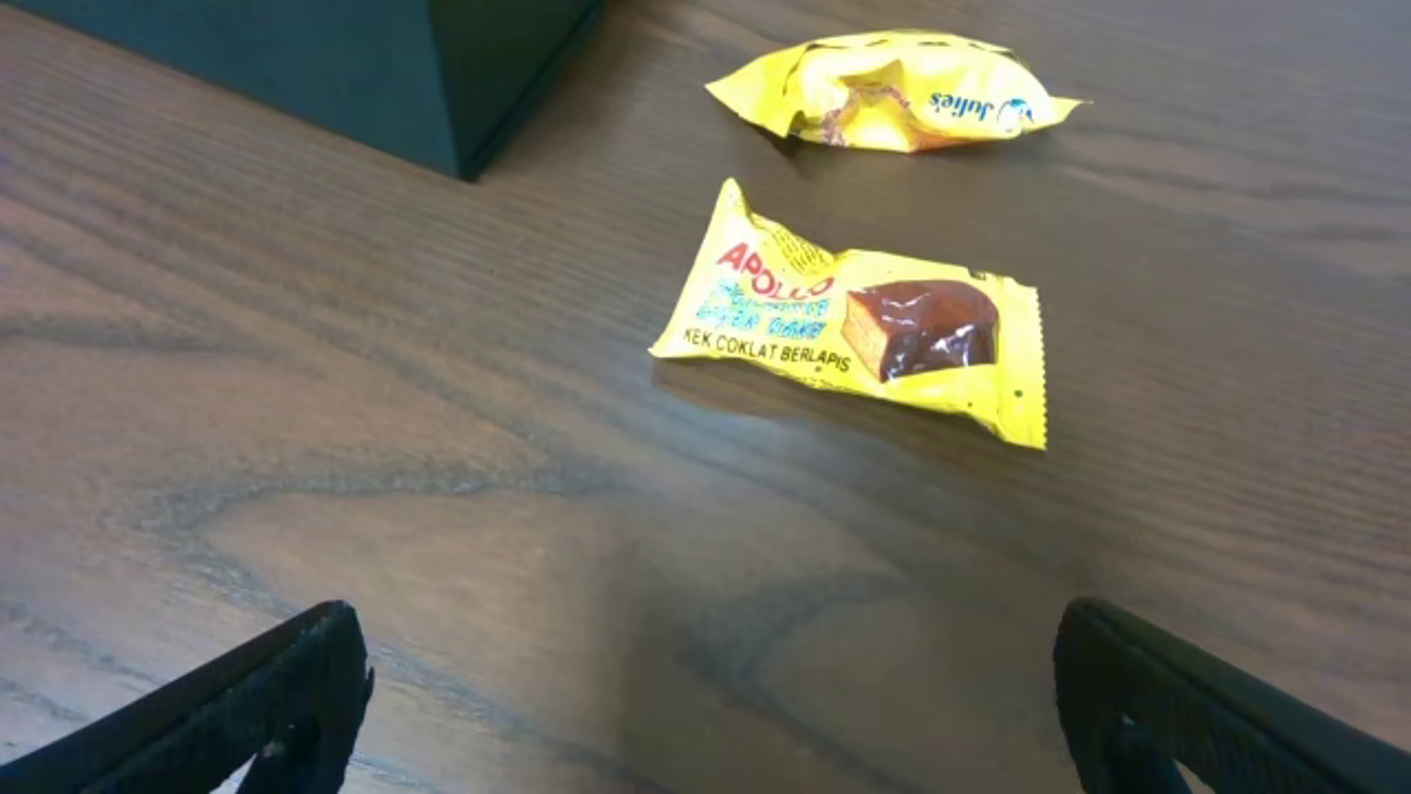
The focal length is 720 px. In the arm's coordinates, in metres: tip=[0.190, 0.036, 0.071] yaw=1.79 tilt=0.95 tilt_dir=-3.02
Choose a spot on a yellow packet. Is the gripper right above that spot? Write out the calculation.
Yellow packet: pixel (898, 329)
Spot straight below the gripper: (651, 716)
Gap right in the image ≈ 0.061 m
Gap up in the image ≈ 0.096 m
Image right, in the arm's axes = (cos(yaw), sin(yaw)) = (cos(1.79), sin(1.79)) = (-0.217, 0.976)
Image up, in the arm's axes = (-sin(yaw), cos(yaw)) = (-0.976, -0.217)
Move = gap right × image right + gap up × image up = 0.061 × (-0.217, 0.976) + 0.096 × (-0.976, -0.217) = (-0.107, 0.039) m
New position = tip + move = (0.190, 0.036) + (-0.107, 0.039) = (0.083, 0.075) m
Distance to move = √((-0.107)² + 0.039²) = 0.114 m
Lined up (within 0.02 m)? 0.114 ≥ 0.02, so no
